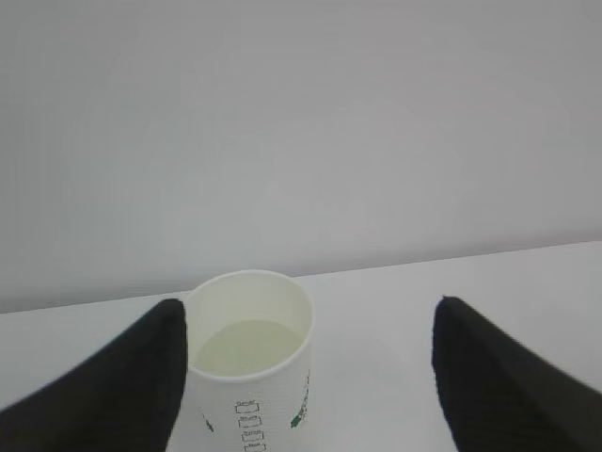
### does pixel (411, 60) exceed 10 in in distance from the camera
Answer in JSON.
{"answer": true}

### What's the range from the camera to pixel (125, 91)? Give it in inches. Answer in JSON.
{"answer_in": 15.1}

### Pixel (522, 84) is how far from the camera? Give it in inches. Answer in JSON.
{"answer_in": 17.0}

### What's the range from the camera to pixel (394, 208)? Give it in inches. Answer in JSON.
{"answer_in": 19.2}

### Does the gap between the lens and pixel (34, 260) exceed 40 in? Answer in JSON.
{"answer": false}

